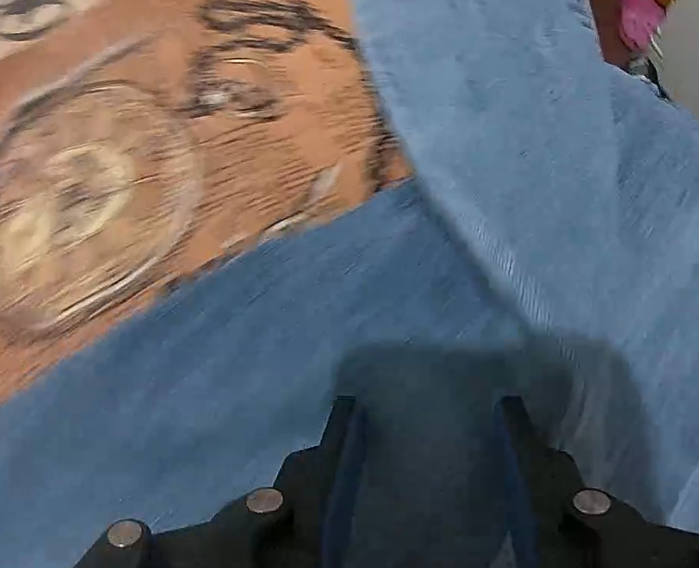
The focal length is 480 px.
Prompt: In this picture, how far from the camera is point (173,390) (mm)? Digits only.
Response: 126

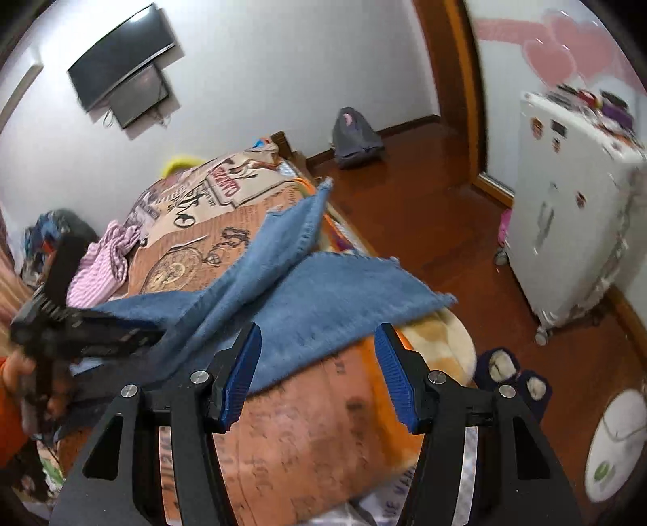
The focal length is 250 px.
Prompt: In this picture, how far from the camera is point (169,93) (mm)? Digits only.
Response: 1051

